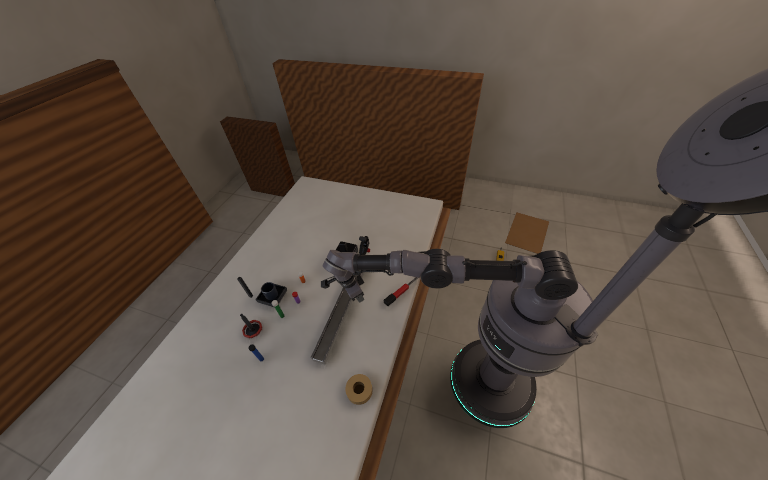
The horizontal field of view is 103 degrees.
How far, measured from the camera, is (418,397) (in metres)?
1.797

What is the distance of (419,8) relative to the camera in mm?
2295

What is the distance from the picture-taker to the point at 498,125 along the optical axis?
8.918ft

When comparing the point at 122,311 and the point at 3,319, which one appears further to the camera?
the point at 122,311

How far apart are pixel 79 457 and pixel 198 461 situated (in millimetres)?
387

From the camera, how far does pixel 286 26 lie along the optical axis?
2.696 meters

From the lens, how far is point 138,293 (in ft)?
7.746

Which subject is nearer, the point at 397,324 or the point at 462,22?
the point at 397,324

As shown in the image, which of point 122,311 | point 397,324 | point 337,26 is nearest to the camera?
point 397,324

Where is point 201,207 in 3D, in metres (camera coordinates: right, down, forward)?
(-1.623, -0.289, 2.748)

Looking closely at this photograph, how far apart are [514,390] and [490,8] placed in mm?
2454

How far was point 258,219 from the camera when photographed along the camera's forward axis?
290.3 centimetres

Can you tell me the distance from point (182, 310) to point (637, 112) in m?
3.691

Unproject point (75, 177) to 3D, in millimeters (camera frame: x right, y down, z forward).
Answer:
(-1841, -373, 1845)

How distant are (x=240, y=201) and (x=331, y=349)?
2.434 meters

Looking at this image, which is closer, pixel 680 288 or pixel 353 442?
pixel 353 442

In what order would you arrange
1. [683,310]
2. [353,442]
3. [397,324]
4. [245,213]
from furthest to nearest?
[245,213] > [683,310] > [397,324] > [353,442]

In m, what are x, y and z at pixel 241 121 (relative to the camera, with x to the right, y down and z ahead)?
(-1.217, -1.012, 2.639)

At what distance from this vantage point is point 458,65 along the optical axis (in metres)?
2.482

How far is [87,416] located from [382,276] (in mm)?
1982

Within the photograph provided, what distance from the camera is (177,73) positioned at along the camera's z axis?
8.400 feet

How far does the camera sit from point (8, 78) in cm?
168.5

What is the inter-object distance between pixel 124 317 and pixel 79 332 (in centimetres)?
24.9
